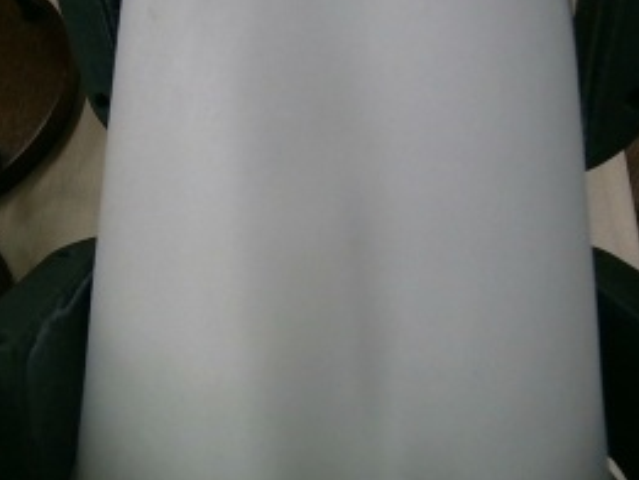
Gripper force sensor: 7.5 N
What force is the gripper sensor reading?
The gripper force sensor reads 7.5 N.
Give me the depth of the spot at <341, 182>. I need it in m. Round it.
0.05
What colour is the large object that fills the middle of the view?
It is a pale whitish grey.
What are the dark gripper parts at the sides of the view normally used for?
They are normally used for grasping and holding objects.
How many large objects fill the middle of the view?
There is one large object in the middle.
